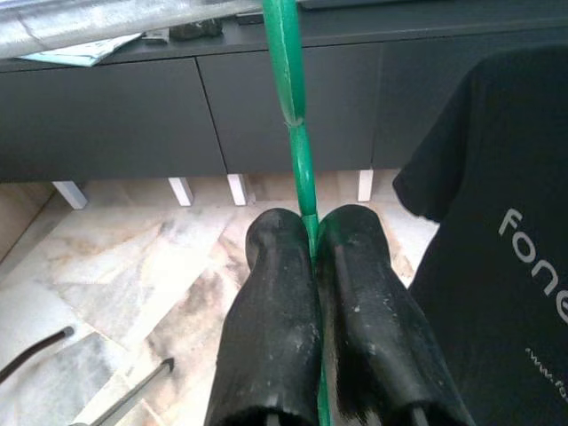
what is distance of the spot at (225, 82) to the camera
Report lengths in cm. Just the number.
74.3
Distance, the spot at (168, 283) to the spot at (206, 224) in cm? Just the number.
22.0
In this picture, how far from the camera is the spot at (162, 410) in cm? Just the number.
77.3
Judge whether the spot at (168, 283) lies more than 200 centimeters away from the camera.
no
how far away is the spot at (506, 250) from the camera in this shot
Report lengths in cm. Just the number.
33.7
Need depth of the spot at (220, 309) from the camera. Report lengths in cm. Just the number.
91.8
the depth at the spot at (157, 285) in cm? Just the number.
98.2
